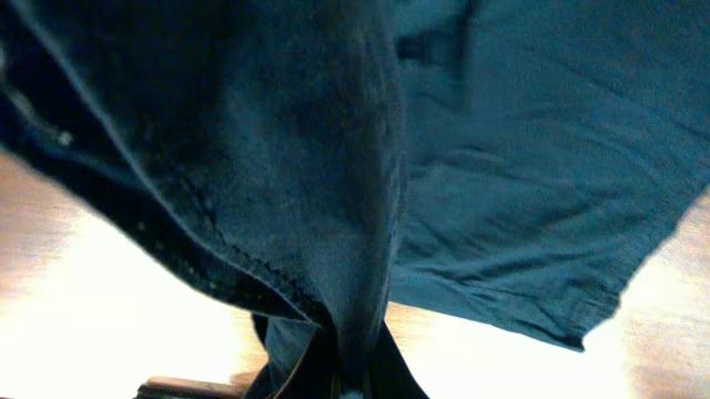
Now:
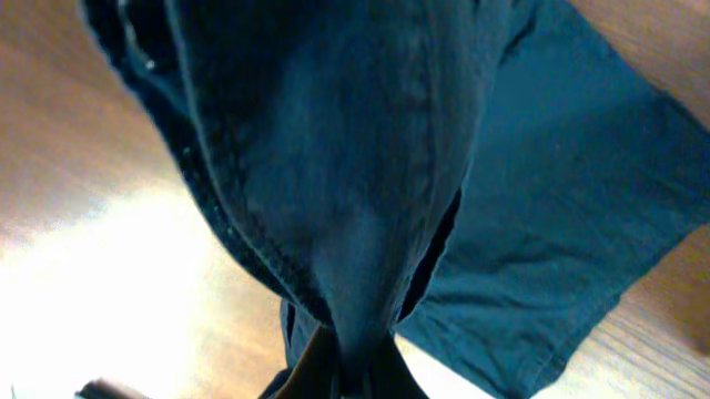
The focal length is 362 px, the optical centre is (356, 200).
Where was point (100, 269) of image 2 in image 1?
[88, 291]
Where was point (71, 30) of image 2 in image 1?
out of view
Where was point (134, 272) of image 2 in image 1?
[124, 282]
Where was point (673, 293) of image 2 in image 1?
out of view
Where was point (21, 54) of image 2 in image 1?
out of view
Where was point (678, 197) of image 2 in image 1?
out of view
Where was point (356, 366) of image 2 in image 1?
on the gripper
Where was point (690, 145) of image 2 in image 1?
out of view
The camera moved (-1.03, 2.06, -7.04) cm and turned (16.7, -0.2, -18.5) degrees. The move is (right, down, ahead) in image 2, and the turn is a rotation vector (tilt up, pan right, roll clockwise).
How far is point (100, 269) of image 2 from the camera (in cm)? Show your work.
Match in image 1: (88, 291)
Lens distortion: small
Corrected for the turn = (88, 291) rotated by (-16.7, 0.2, 18.5) degrees = (33, 310)
Shift in x = 33 - 100 = -67 px
Pixels from centre = 33 - 356 = -323 px
Depth = (focal length × move right - pixels from centre × move ahead) / shift = (362 × (-1.03) - (-323) × (-7.04)) / (-67) = (-372.86 - 2273.92) / (-67) = -2646.78 / (-67) = 39.5 cm
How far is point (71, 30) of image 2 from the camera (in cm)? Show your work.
Match in image 1: out of view, so can't triangulate
Estimated depth ≈ 35.3 cm
